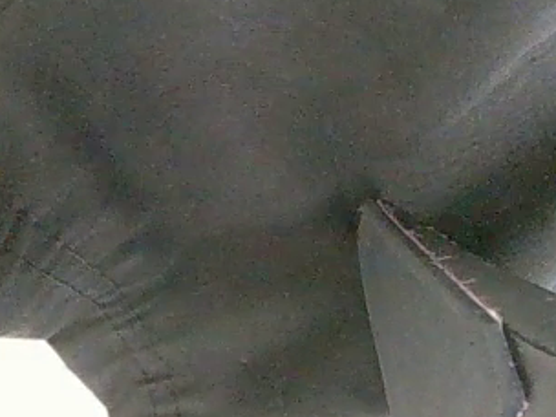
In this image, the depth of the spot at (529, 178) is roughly 13.8 cm.
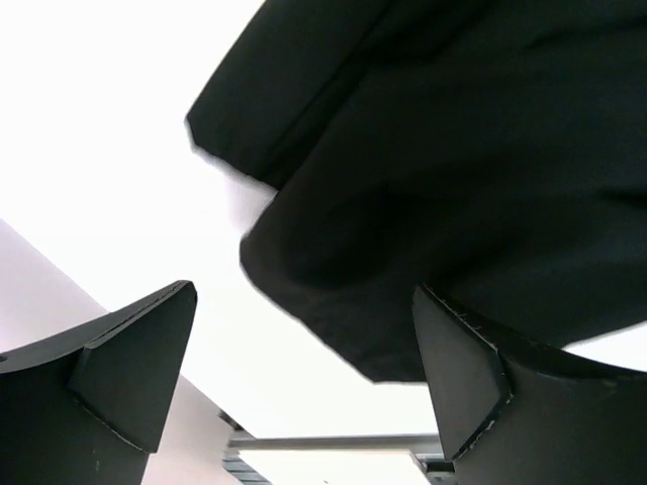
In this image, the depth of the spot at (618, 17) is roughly 10.8 cm.
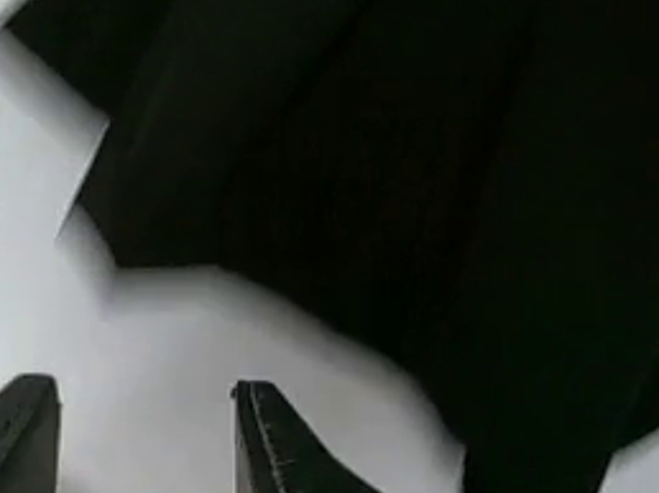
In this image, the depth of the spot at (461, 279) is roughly 26.5 cm.
